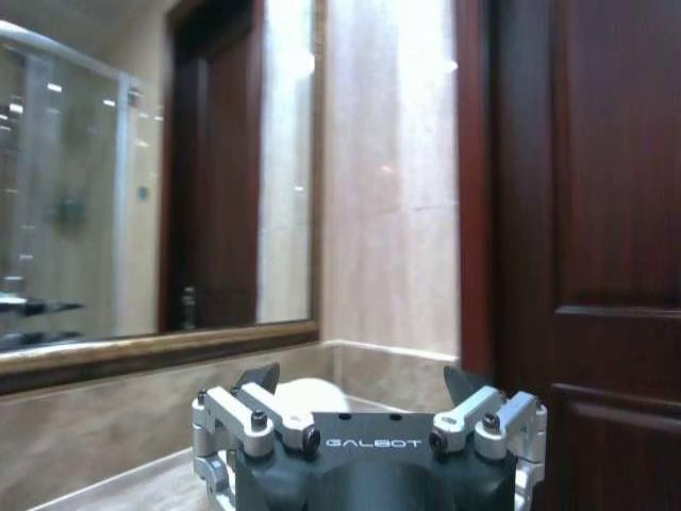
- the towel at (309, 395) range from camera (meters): 0.62
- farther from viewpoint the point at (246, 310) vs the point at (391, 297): point at (246, 310)
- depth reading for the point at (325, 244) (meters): 1.00
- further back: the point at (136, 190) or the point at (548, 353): point at (136, 190)
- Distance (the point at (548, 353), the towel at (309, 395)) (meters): 0.54
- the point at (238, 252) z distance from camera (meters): 1.26
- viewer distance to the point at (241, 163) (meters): 1.35
